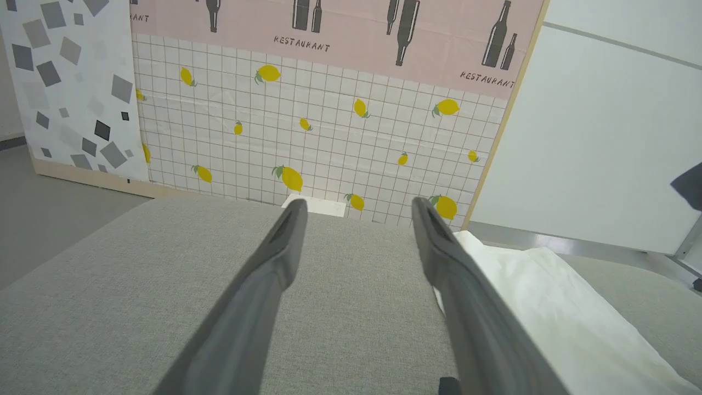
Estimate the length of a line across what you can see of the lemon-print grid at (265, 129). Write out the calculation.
Actual size ≈ 126.8 cm
Opposite edges: (139, 108), (483, 165)
Apparent size = √((483 - 139)² + (165 - 108)²) = 349 px
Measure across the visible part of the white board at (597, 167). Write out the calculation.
Actual size ≈ 78.3 cm
Opposite edges: (579, 238), (628, 49)
Apparent size = √((628 - 579)² + (238 - 49)²) = 195 px
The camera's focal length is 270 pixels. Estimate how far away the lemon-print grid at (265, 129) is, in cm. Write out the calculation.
Depth = focal length · actual size / apparent size = 270 · 126.8 / 349 = 98.1 cm
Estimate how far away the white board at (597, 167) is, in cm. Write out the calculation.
Depth = focal length · actual size / apparent size = 270 · 78.3 / 195 = 108.4 cm
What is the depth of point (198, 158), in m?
1.030
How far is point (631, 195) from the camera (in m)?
1.094
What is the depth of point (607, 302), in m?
0.393
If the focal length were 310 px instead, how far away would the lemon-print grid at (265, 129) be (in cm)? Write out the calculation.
Depth = focal length · actual size / apparent size = 310 · 126.8 / 349 = 112.6 cm
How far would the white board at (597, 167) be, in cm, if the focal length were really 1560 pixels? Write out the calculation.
Depth = focal length · actual size / apparent size = 1560 · 78.3 / 195 = 626.4 cm
